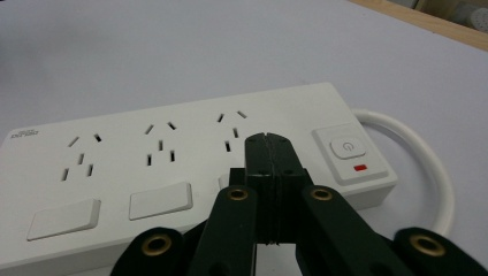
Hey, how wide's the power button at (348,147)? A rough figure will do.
17 millimetres
